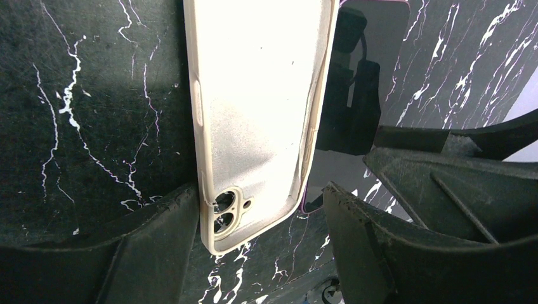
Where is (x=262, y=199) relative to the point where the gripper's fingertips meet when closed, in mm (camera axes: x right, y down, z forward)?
(1, 11, 26)

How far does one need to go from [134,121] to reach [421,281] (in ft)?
0.368

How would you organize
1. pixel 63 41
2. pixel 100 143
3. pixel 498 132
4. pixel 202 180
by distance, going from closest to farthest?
pixel 63 41 < pixel 100 143 < pixel 202 180 < pixel 498 132

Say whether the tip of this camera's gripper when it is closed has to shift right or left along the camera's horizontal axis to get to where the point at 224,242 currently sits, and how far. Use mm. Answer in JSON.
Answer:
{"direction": "left", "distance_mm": 22}

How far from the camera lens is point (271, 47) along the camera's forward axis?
12.4 centimetres

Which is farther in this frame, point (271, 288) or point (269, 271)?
point (271, 288)

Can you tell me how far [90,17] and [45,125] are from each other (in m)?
0.041

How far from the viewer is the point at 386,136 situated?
21.9 cm

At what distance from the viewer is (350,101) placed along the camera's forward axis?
191mm

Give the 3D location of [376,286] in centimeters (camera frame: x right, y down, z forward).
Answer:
(3.4, 4.0, 8.1)

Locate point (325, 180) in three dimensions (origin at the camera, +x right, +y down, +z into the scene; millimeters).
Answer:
(50, 21, 224)

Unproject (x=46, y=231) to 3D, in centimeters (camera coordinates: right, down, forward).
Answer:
(-9.2, 3.3, 11.5)

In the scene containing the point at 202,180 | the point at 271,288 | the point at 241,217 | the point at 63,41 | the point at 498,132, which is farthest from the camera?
the point at 271,288

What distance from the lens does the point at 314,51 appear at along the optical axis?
5.47 inches

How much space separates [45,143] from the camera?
9.9 cm

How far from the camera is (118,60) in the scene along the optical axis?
100mm

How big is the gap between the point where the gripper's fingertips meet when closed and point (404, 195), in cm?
8.3

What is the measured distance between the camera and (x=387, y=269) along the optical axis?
0.242 feet

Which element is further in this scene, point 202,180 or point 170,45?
point 202,180

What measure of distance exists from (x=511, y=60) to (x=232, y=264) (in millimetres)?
409

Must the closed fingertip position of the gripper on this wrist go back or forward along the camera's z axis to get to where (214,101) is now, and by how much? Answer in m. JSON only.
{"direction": "back", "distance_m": 0.030}

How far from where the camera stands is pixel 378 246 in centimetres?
8.0

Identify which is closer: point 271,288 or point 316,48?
point 316,48

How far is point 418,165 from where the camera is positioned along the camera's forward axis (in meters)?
0.150

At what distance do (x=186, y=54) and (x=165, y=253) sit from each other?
0.260 feet

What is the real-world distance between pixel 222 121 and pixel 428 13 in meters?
0.174

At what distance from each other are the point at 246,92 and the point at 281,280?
0.689 ft
